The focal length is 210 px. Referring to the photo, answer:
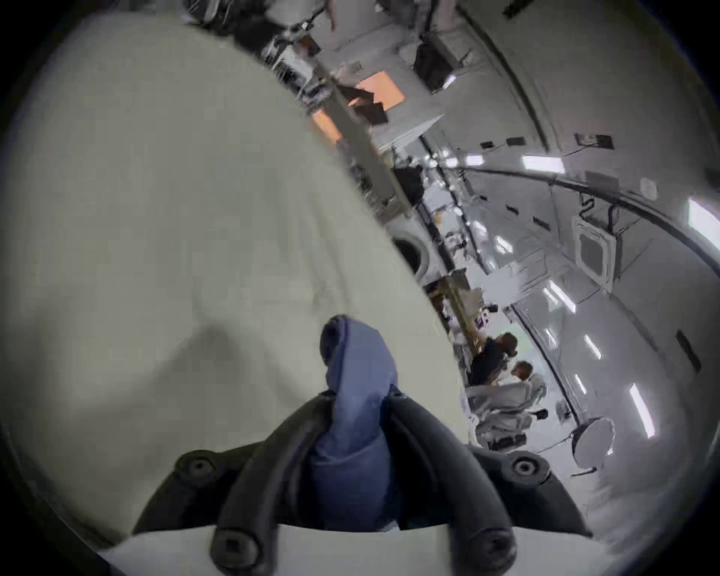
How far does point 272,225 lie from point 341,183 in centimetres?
54.8

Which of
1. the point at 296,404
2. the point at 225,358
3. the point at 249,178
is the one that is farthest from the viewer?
the point at 249,178

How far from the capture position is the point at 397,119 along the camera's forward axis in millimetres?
4490

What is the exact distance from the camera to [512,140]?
15.282 ft

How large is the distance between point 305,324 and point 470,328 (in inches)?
75.94

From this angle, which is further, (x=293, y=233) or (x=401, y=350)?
(x=401, y=350)

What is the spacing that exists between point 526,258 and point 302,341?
7.96 metres

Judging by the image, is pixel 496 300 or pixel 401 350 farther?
pixel 496 300

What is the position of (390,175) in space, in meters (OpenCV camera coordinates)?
(0.166, -0.615, 1.047)

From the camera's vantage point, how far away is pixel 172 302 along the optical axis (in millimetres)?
98

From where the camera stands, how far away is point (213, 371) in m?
0.10

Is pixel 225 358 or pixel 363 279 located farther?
pixel 363 279

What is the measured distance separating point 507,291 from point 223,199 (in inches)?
300.81

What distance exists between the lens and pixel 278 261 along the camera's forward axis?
0.21 m

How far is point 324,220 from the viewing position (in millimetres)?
373

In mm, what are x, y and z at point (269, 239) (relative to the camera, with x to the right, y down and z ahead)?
(-95, -51, 206)

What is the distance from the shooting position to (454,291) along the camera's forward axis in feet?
5.25

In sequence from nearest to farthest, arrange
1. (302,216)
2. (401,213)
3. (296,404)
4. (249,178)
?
1. (296,404)
2. (249,178)
3. (302,216)
4. (401,213)

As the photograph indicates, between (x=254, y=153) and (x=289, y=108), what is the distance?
562mm

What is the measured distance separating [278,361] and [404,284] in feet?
2.30

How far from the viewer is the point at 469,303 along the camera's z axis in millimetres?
1719

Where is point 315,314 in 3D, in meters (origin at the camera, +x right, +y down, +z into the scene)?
(-0.049, 0.027, 0.228)

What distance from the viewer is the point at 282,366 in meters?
0.16
